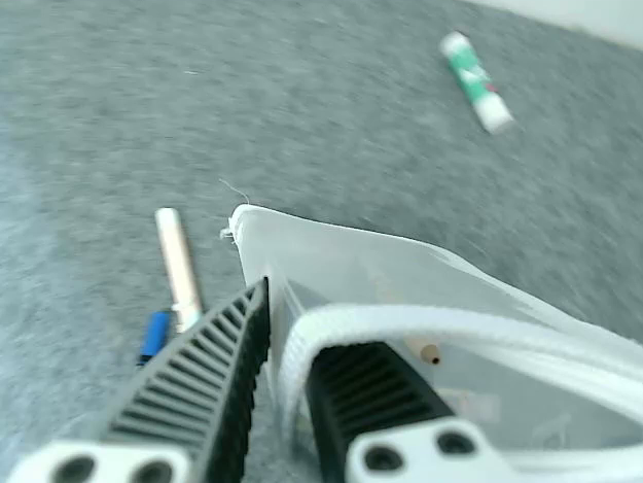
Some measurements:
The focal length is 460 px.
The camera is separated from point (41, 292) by 30.6 cm.
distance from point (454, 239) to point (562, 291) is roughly 9.9 cm
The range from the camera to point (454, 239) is 36.7 cm.
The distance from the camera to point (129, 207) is 33.5 cm.
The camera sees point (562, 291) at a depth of 37.6 cm.
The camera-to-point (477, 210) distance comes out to 38.1 cm.
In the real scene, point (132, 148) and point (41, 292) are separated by 12.0 cm, point to point.
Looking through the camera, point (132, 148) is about 35.0 cm away.
